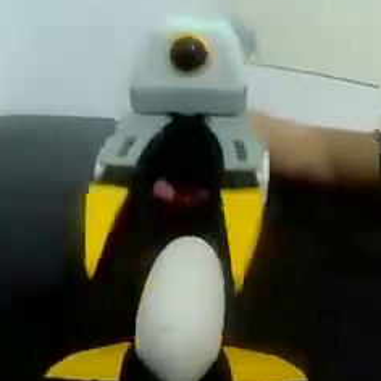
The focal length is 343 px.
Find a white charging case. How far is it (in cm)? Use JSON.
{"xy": [178, 313], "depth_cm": 9.6}
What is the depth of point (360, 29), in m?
0.647
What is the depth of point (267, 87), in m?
0.725
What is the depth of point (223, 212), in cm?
14.8
